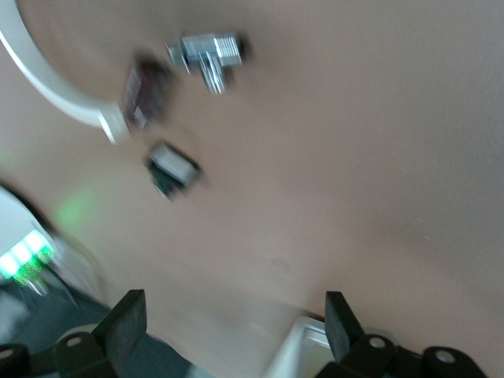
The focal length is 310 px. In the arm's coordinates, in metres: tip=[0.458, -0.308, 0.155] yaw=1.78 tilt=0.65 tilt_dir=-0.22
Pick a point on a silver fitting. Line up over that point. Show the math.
Silver fitting: at (210, 53)
Where the gripper would land: (294, 156)
Gap right in the picture: about -0.067 m
Gap up in the picture: about 0.091 m
Picture right, in the arm's axes = (cos(yaw), sin(yaw)) = (cos(1.78), sin(1.78)) = (-0.208, 0.978)
Picture up, in the arm's axes = (-sin(yaw), cos(yaw)) = (-0.978, -0.208)
Move = gap right * picture right + gap up * picture up = -0.067 * (-0.208, 0.978) + 0.091 * (-0.978, -0.208) = (-0.075, -0.084) m
Goal = tip + move = (0.458, -0.308) + (-0.075, -0.084) = (0.383, -0.392) m
Distance to move = sqrt((-0.075)^2 + (-0.084)^2) = 0.113 m
Lined up to begin with (within 0.02 m)? 0.113 >= 0.02, so no
